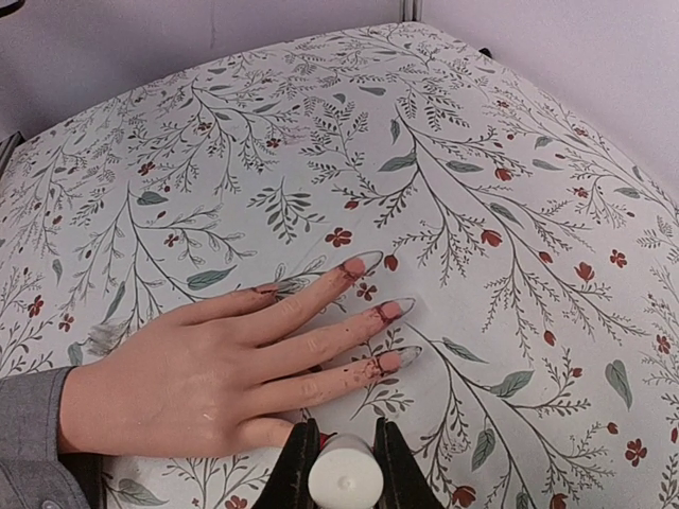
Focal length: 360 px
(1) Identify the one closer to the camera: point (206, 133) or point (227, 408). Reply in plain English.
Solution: Point (227, 408) is closer.
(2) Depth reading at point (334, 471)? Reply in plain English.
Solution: That's 67 millimetres.
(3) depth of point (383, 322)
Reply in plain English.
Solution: Maybe 183 millimetres.
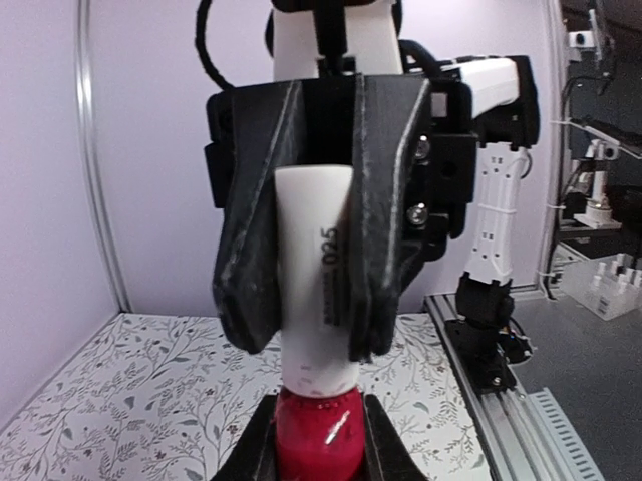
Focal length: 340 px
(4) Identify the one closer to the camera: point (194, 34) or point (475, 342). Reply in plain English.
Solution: Point (475, 342) is closer.
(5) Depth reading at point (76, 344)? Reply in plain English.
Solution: That's 578 millimetres.
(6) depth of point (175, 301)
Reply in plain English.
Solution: Maybe 767 millimetres.
